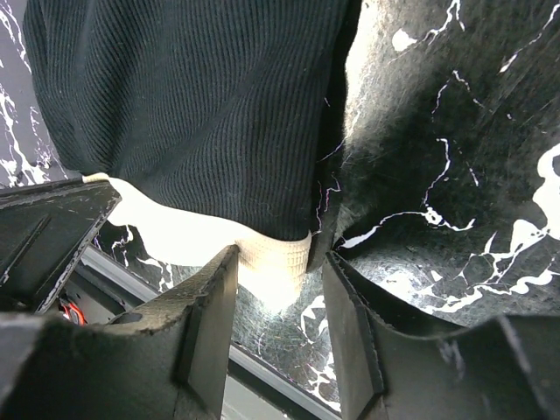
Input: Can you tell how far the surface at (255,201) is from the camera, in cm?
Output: 13.5 cm, roughly.
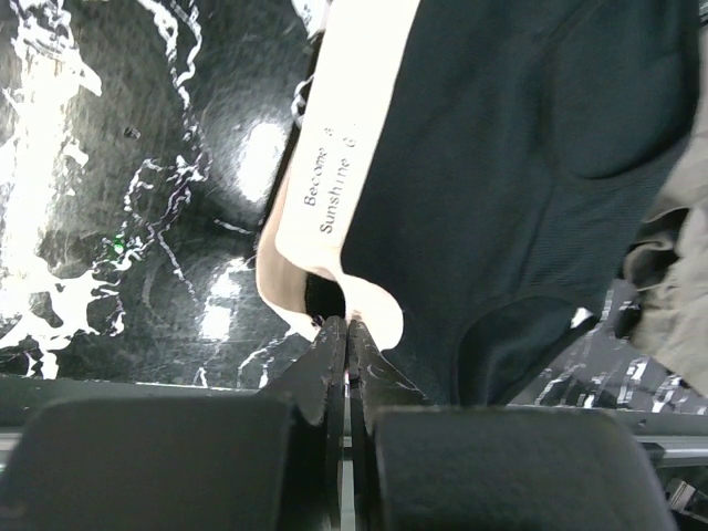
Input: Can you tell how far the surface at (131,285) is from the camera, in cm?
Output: 17.7 cm, roughly.
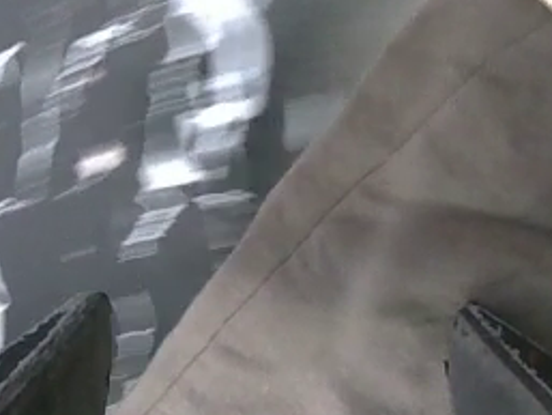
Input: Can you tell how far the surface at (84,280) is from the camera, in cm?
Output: 20.7 cm, roughly.
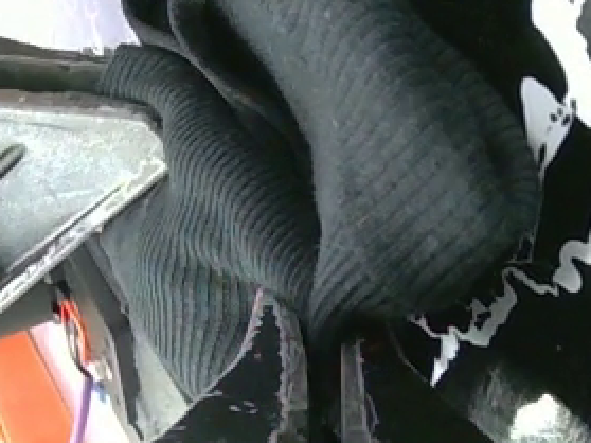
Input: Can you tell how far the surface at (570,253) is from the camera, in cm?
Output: 10.7 cm, roughly.
